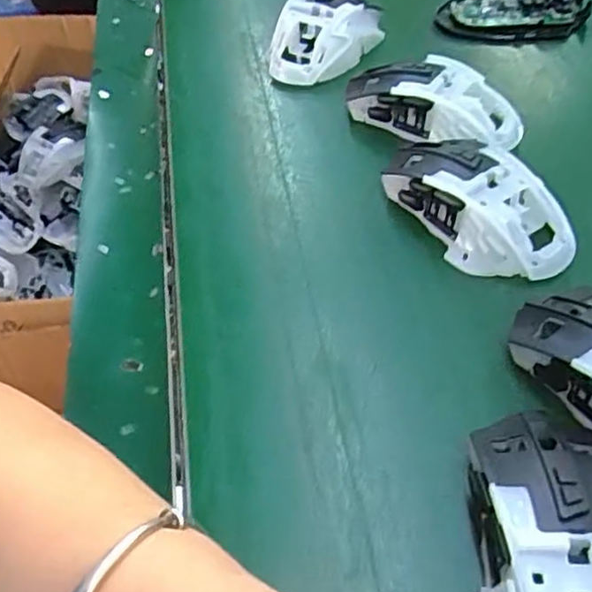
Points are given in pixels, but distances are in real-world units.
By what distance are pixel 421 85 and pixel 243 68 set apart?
14.9 cm

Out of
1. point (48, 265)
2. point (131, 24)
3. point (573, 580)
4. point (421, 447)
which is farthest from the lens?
point (48, 265)

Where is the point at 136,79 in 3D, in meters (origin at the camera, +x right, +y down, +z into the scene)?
(-0.119, -0.161, 0.513)

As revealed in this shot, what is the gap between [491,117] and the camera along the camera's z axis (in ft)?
1.442

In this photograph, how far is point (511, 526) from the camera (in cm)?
24.0

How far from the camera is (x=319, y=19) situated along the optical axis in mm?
495

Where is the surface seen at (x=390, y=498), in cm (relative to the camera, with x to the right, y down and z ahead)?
(3.9, 8.4, 28.4)

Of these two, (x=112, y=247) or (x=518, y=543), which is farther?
(x=112, y=247)

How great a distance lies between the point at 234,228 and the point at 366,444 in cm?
15.8

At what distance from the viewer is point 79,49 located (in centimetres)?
94.6

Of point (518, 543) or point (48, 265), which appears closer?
point (518, 543)

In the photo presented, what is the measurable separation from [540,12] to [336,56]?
168mm

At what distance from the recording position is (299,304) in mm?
364

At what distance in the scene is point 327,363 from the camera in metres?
0.338

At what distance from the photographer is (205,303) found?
36.8cm

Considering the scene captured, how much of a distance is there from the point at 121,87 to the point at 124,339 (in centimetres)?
24.3

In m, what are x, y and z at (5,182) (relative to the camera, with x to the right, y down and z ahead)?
(-0.380, -0.149, 0.900)

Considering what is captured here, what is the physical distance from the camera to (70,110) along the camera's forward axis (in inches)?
36.32

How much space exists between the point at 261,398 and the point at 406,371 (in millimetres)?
70

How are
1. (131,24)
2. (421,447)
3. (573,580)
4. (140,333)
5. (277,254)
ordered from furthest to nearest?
(131,24) > (277,254) > (140,333) > (421,447) > (573,580)

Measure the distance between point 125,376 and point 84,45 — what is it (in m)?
0.747

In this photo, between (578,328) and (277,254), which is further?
(277,254)

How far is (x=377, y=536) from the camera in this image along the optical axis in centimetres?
27.4
